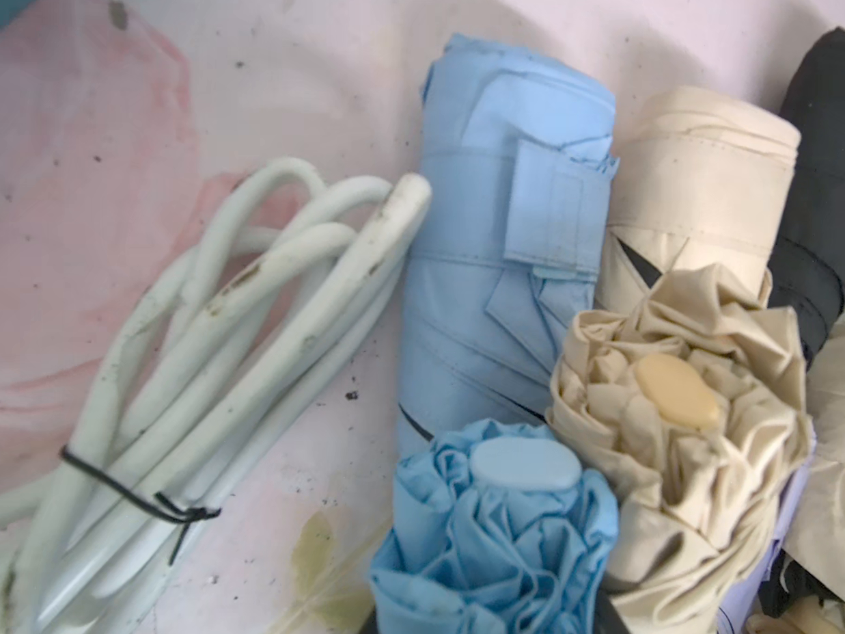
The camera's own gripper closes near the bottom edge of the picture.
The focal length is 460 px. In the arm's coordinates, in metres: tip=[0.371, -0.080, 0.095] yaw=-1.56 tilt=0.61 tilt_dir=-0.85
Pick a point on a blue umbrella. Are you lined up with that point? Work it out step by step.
Blue umbrella: at (484, 585)
Spot straight below the gripper: (491, 619)
Error right in the picture ≈ -0.012 m
Error up in the picture ≈ 0.019 m
Picture right, in the arm's axes = (cos(yaw), sin(yaw)) = (cos(-1.56), sin(-1.56)) = (0.011, -1.000)
Picture up, in the arm's axes = (-sin(yaw), cos(yaw)) = (1.000, 0.011)
Move = error right × picture right + error up × picture up = -0.012 × (0.011, -1.000) + 0.019 × (1.000, 0.011) = (0.019, 0.012) m
Target = tip + move = (0.371, -0.080) + (0.019, 0.012) = (0.390, -0.068) m
Length of the move = √(0.019² + 0.012²) = 0.022 m
Lined up (within 0.02 m)? 0.022 ≥ 0.02, so no
